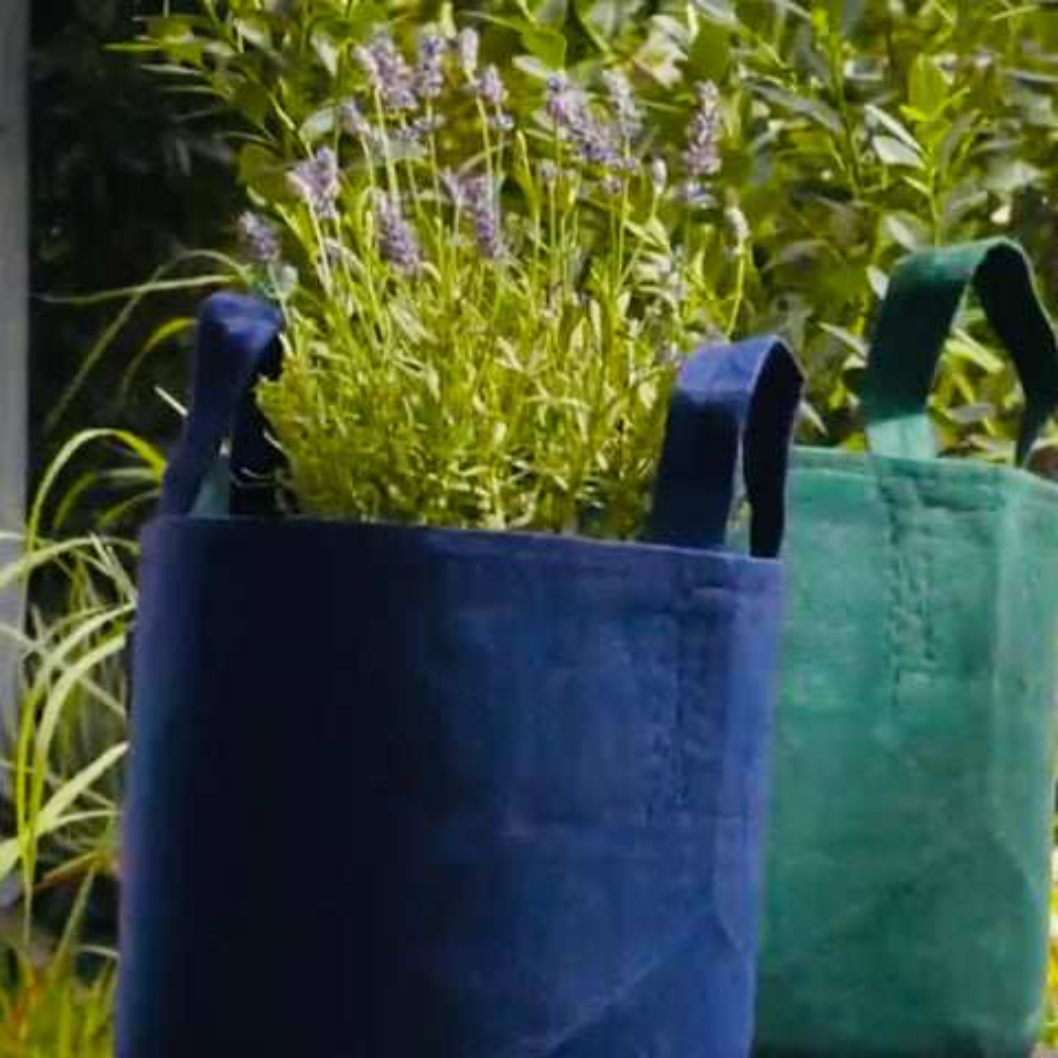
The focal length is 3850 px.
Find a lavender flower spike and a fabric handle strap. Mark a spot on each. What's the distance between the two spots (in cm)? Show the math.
Lavender flower spike: at (704, 133), depth ≈ 207.3 cm
Fabric handle strap: at (228, 406), depth ≈ 202.1 cm
Gap in the image plane ≈ 29.3 cm
Depth gap = 207.3 − 202.1 = 5.2 cm
Total distance = √(gap in the image plane² + depth gap²) = √(29.3² + 5.2²) = 29.8 cm
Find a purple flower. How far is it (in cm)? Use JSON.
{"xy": [583, 126], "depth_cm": 208.2}
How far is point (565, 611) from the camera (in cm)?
190.2
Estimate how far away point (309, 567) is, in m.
1.902
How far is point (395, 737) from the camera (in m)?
1.893
